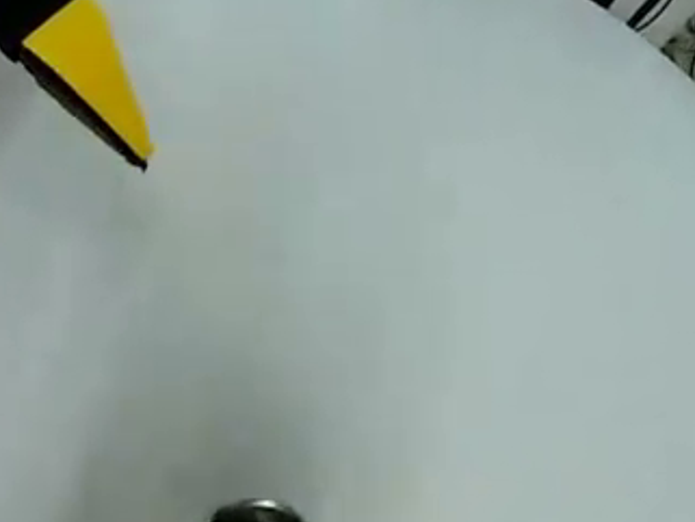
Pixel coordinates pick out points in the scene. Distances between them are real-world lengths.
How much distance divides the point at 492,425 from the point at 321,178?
0.105m

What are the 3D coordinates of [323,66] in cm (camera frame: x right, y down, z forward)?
(-0.6, -8.5, 18.8)

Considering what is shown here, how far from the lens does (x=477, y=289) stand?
0.165 metres

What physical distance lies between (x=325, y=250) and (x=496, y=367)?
0.073 metres

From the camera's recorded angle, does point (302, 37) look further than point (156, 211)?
Yes

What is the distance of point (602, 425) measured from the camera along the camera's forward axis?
16.2 centimetres

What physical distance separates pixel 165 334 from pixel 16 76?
5.68 inches

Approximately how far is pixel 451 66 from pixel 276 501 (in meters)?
0.202

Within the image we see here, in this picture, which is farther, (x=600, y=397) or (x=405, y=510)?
(x=600, y=397)

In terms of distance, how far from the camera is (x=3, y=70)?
0.158m

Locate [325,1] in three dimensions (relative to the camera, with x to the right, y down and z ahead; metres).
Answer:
(-0.002, -0.133, 0.208)

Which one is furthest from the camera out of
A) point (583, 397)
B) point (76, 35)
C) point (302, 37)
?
point (302, 37)

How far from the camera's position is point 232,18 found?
190 millimetres

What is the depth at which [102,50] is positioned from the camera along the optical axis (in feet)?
0.299

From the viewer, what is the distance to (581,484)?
0.152 meters

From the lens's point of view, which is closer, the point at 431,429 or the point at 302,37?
the point at 431,429

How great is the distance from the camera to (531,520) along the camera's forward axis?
141 millimetres

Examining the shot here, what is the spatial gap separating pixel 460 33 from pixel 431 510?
0.730 ft

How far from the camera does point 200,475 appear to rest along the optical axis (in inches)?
4.73

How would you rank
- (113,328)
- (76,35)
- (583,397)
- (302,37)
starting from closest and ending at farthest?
(76,35), (113,328), (583,397), (302,37)

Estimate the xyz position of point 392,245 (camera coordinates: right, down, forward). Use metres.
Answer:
(0.016, -0.006, 0.163)

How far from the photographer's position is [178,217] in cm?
14.8

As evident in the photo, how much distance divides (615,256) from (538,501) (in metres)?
0.117
